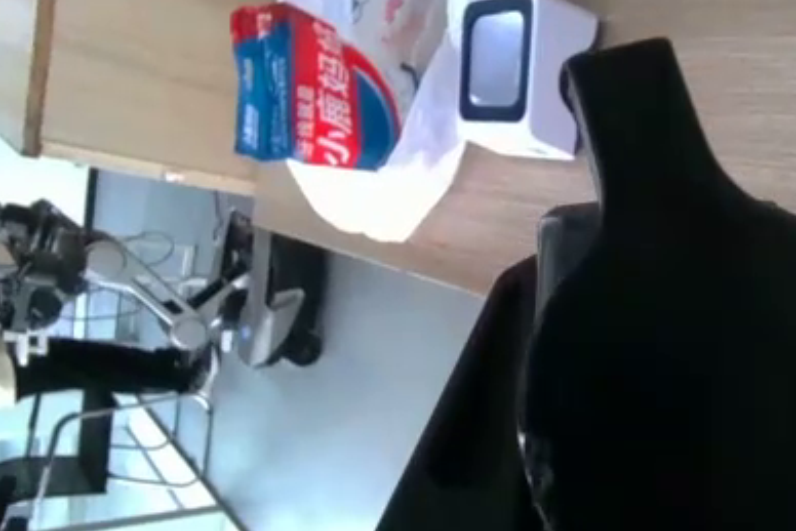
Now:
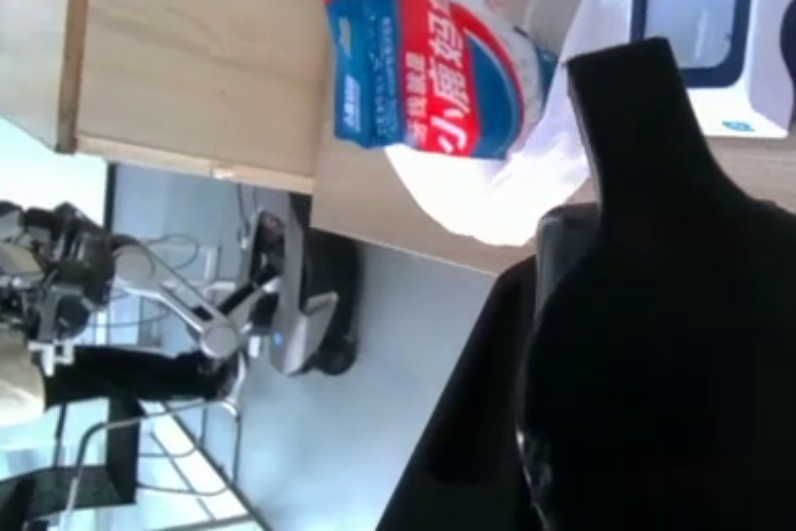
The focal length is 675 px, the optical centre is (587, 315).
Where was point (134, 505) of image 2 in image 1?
[105, 494]
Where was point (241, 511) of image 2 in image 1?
[209, 502]
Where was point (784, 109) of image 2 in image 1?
[569, 139]
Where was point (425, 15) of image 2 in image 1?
[316, 55]
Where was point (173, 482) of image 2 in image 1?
[144, 473]
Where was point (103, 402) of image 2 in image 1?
[77, 394]
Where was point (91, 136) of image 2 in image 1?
[53, 142]
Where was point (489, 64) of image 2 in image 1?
[372, 94]
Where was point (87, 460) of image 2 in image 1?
[59, 450]
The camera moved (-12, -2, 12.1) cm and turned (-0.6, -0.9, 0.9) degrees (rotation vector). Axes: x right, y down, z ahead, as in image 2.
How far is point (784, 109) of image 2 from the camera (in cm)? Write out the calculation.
In image 1: (569, 139)
Lens distortion: small
Without the rotation = (569, 139) rotated by (0.6, 0.9, -0.9) degrees = (577, 132)
Parallax in x = 577 - 784 = -207 px
Pixels from centre = 577 - 587 = -10 px
Depth = (focal length * move right - pixels from centre * move ahead) / parallax = (675 * (-12) - (-10) * 12.1) / (-207) = (-8100 - (-121)) / (-207) = -7979 / (-207) = 38.5 cm
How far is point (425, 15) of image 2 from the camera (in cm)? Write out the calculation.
In image 1: (316, 55)
Lens distortion: small
Without the rotation = (316, 55) rotated by (0.6, 0.9, -0.9) degrees = (323, 53)
Parallax in x = 323 - 425 = -102 px
Pixels from centre = 323 - 587 = -264 px
Depth = (focal length * move right - pixels from centre * move ahead) / parallax = (675 * (-12) - (-264) * 12.1) / (-102) = (-8100 - (-3194.4)) / (-102) = -4905.6 / (-102) = 48.1 cm
